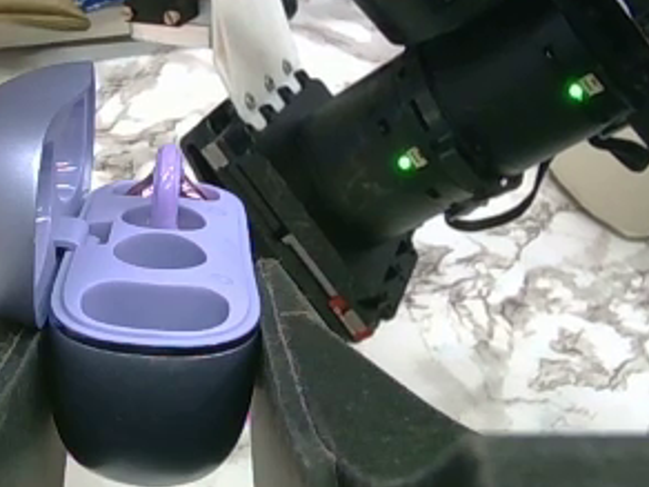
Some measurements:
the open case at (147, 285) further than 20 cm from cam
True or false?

False

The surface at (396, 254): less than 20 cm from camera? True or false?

False

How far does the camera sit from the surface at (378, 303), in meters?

I'd estimate 0.324 m.

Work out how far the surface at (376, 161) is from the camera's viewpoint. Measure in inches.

The surface at (376, 161) sits about 11.6 in away.

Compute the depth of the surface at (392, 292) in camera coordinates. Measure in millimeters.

I'd say 333 mm.

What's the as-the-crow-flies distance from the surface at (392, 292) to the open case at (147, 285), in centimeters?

About 22.6 cm, straight-line.

